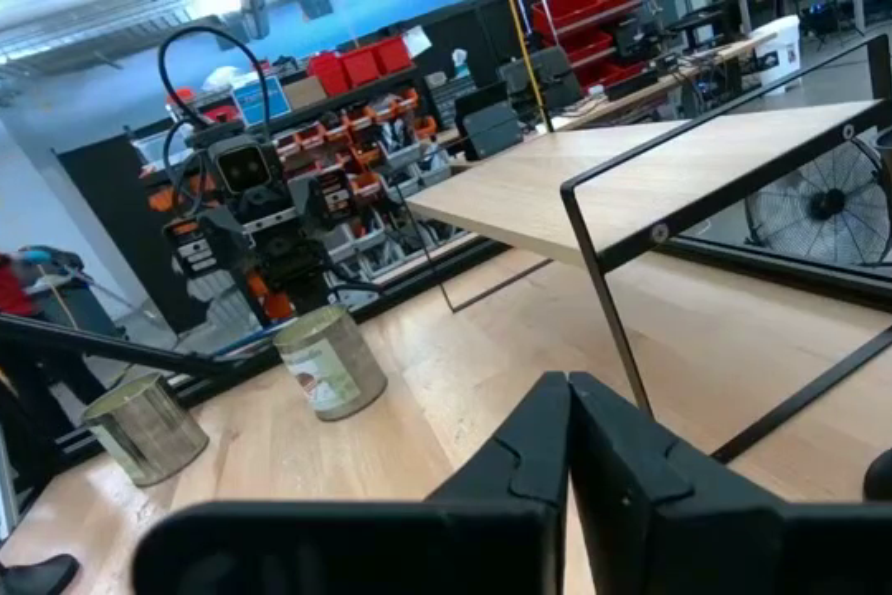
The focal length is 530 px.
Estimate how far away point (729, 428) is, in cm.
32.3
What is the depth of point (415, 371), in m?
0.549
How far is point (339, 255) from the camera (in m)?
2.315
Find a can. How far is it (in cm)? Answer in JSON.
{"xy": [329, 361], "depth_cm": 49.4}
